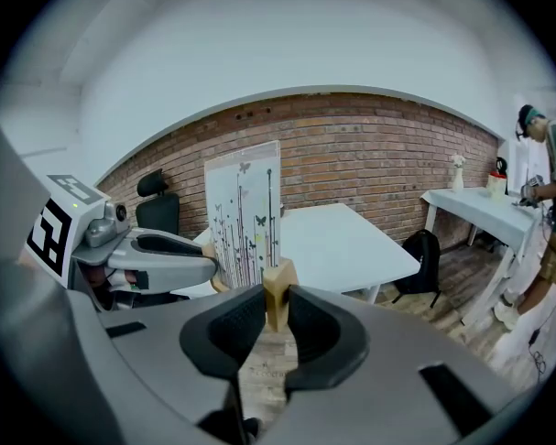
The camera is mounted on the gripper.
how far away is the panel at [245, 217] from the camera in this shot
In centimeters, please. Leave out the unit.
10.7
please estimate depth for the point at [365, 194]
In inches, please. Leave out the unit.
33.5
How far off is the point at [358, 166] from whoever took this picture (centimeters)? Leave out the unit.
78.6
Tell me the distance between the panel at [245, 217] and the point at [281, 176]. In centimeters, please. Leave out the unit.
81.1
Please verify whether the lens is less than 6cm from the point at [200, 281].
no
